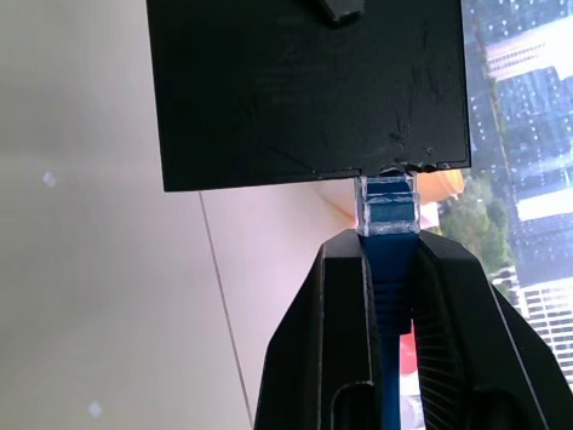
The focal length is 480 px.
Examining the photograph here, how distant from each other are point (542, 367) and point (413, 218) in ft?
0.121

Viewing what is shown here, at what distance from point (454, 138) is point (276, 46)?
39 mm

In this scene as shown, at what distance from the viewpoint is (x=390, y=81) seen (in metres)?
0.092

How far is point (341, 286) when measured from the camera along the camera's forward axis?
0.075 metres

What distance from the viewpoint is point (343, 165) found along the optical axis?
9.2 cm

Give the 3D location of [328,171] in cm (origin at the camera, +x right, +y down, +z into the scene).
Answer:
(0.8, -0.8, 9.2)

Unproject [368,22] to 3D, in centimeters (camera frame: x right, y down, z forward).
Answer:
(1.6, -3.7, 9.1)

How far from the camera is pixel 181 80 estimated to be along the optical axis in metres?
0.093

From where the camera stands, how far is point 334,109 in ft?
0.302

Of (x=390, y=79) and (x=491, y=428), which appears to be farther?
(x=390, y=79)

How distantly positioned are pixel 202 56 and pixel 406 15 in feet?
0.132

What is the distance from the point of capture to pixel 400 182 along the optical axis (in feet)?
0.305

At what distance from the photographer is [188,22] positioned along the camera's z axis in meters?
0.092

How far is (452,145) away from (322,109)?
26mm

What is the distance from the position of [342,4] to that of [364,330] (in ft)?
0.190

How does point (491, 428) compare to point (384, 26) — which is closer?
point (491, 428)

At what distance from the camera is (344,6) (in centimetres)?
8.7

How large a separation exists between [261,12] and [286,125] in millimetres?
22

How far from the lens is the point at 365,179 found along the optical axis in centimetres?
9.4

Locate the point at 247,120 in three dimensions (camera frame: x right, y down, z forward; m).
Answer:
(-0.007, -0.018, 0.093)
